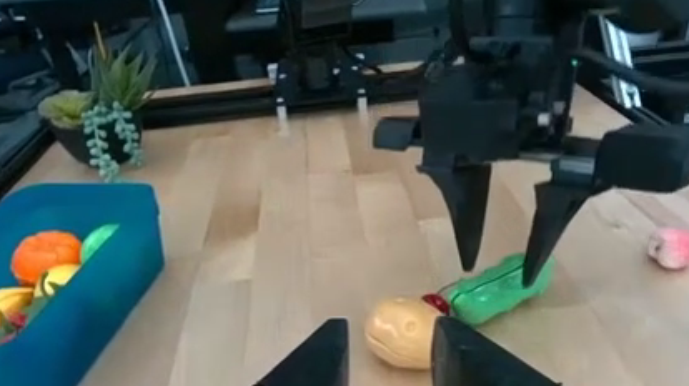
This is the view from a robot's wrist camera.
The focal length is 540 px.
### Which side of the fingers is the banana at x=7, y=300 on, and how far over, in meters? Tell me briefly.
Roughly 0.248 meters left.

### How far forward until the jaws are level with the banana at x=7, y=300, in meters? Tell me briefly.
Roughly 0.245 meters.

